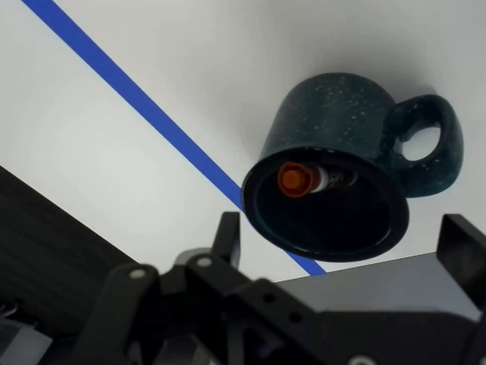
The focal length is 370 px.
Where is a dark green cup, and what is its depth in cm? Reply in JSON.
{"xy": [340, 124], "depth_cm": 20.9}
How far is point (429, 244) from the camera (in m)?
0.361
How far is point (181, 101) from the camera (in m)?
0.313
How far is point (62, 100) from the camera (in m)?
0.348
